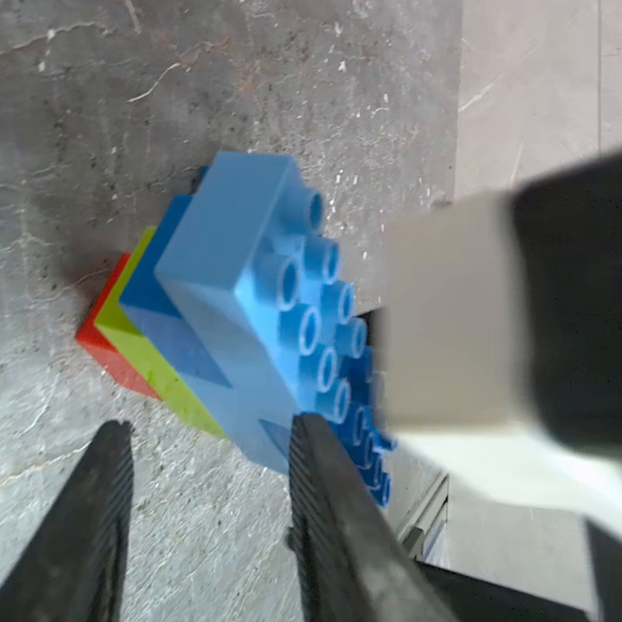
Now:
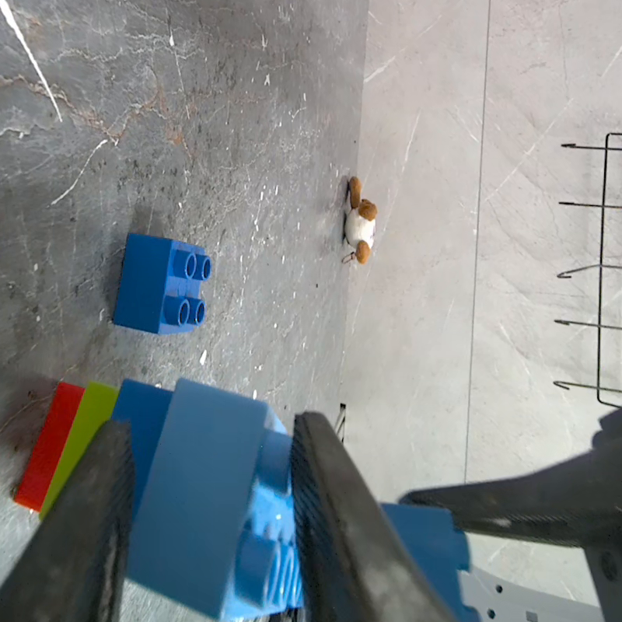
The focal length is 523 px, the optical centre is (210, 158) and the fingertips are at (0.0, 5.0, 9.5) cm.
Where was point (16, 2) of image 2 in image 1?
out of view
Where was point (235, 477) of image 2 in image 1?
[254, 212]
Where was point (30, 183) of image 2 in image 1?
[111, 75]
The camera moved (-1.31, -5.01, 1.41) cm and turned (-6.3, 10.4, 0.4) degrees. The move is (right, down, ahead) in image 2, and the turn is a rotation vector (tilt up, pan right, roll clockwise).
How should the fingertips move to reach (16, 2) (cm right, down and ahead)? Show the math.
Match in image 1: out of view, so can't triangulate
Depth by eye ≈ 13.7 cm
Right of the camera ≈ -5.1 cm
Down from the camera ≈ -3.8 cm
From the fingertips = (right, down, depth) − fingertips = (-5.1, -3.8, 13.7) − (0.0, 5.0, 9.5) = (-5.1, -8.8, 4.2) cm
Between the fingers? no
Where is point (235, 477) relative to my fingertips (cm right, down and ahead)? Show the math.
Match in image 1: (254, 212)
Lens distortion: small
With the camera's turn undone = (254, 212) rotated by (6.3, -10.4, -0.4) degrees = (159, 154)
Disparity in y = 154 − 477 = -323 px
Pixels from centre = 154 − 158 = -4 px
Depth = (focal length × move down − pixels from centre × move ahead) / disparity = (523 × (-5.01) − (-4) × 1.41) / (-323) = (-2620.23 − (-5.64)) / (-323) = -2614.59 / (-323) = 8.1 cm
Right of the camera ≈ 0.4 cm
Down from the camera ≈ 4.6 cm
From the fingertips = (right, down, depth) − fingertips = (0.4, 4.6, 8.1) − (0.0, 5.0, 9.5) = (0.4, -0.4, -1.4) cm
Between the fingers? maybe
